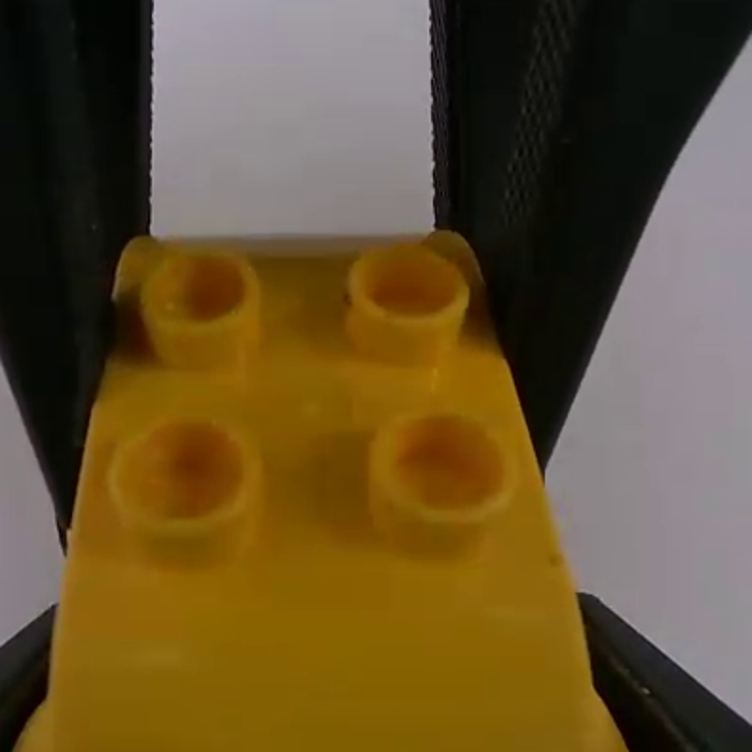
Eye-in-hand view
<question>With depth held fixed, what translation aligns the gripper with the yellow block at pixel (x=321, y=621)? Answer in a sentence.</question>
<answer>Getting the TCP in line with the yellow block takes 0.0 inches to the left and 1.4 inches up.</answer>
